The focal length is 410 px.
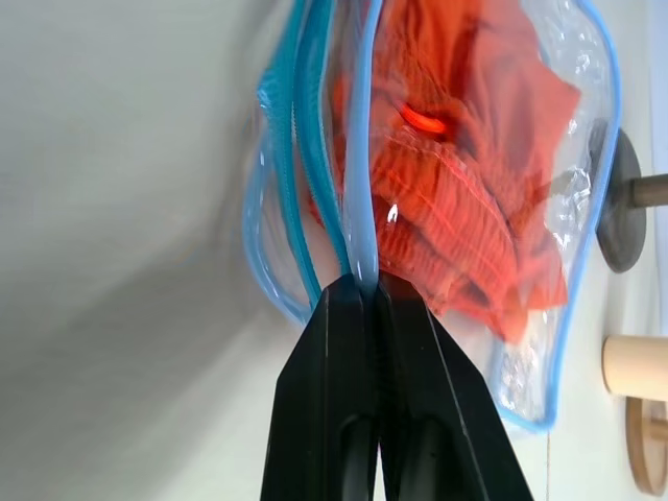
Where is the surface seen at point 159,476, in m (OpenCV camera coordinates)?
(-0.047, 0.063, 0.113)

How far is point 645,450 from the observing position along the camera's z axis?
38.5 cm

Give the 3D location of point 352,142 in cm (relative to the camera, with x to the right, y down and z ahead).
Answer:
(0.5, -2.3, 9.0)

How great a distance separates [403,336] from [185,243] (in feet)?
0.259

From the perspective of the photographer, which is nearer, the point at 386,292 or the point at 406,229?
the point at 386,292

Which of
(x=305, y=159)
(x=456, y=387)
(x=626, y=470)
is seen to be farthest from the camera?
(x=626, y=470)

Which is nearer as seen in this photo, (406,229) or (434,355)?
(434,355)

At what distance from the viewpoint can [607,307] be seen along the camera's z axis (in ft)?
1.253

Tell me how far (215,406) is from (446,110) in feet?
0.397

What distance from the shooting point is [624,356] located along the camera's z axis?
359mm

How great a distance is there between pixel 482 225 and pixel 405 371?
91 mm

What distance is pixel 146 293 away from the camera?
114 mm

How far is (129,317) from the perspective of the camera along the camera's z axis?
0.363ft

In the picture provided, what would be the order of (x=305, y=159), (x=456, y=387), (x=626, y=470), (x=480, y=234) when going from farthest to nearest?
(x=626, y=470), (x=480, y=234), (x=305, y=159), (x=456, y=387)

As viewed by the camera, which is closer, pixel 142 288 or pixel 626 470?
pixel 142 288

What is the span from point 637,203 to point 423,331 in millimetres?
442

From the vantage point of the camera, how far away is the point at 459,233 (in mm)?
133

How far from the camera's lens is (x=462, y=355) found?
0.220ft

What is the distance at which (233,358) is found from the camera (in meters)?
0.130

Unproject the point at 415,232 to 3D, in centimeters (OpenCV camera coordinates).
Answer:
(2.6, -0.5, 12.2)

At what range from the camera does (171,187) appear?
121 mm

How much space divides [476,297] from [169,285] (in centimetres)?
10.5

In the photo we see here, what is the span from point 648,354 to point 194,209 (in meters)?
0.399
